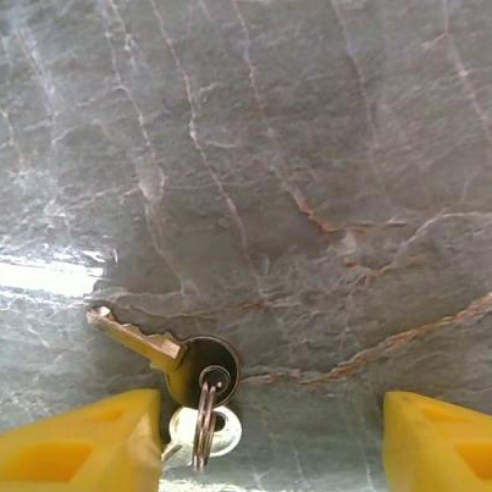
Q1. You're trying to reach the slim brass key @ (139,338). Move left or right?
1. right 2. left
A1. 2

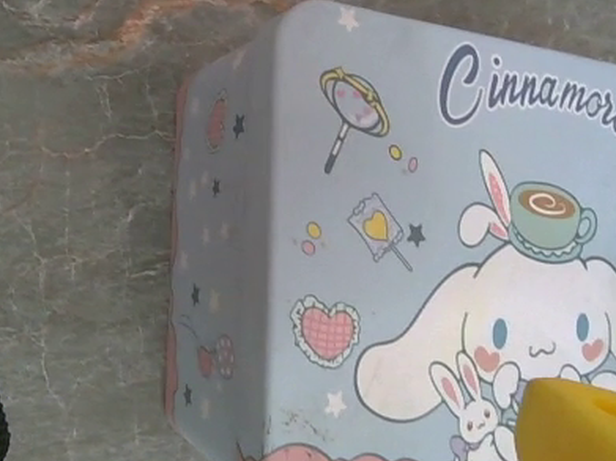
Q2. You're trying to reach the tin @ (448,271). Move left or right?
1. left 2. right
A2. 2

